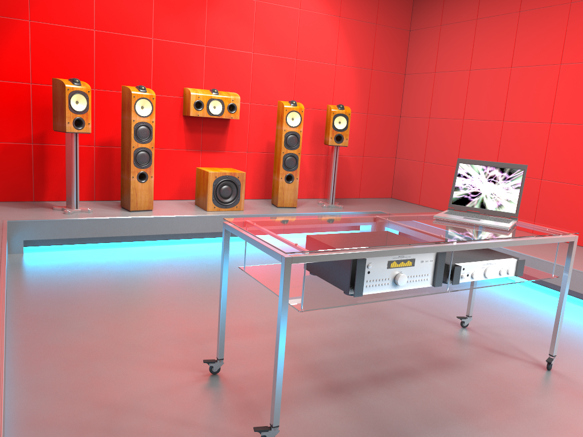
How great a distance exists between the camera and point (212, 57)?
16.1ft

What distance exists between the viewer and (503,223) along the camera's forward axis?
7.66 feet

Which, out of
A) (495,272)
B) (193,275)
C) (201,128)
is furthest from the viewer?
(201,128)

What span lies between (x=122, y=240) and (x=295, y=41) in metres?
2.72

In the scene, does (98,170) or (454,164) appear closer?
(98,170)

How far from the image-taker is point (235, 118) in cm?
489

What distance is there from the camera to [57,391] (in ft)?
6.46

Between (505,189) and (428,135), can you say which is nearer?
(505,189)

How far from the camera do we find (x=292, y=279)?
202 cm

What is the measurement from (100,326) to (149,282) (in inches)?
28.7

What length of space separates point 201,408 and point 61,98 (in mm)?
2938

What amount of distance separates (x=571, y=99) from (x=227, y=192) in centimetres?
306

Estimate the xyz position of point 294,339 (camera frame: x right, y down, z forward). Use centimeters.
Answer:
(2, 62, 260)

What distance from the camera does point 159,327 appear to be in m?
2.63

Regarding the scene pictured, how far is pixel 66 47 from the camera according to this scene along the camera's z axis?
429 centimetres

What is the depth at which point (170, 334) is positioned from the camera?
255 centimetres

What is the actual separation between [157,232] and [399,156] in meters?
3.27

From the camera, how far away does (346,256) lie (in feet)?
5.65

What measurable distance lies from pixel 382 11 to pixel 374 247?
15.4ft

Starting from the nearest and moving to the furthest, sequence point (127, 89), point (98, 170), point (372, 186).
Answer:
1. point (127, 89)
2. point (98, 170)
3. point (372, 186)

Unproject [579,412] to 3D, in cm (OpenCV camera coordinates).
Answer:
(120, 81, 210)

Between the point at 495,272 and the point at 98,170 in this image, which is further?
the point at 98,170

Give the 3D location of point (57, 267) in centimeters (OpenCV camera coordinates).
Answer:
(-160, 34, 346)
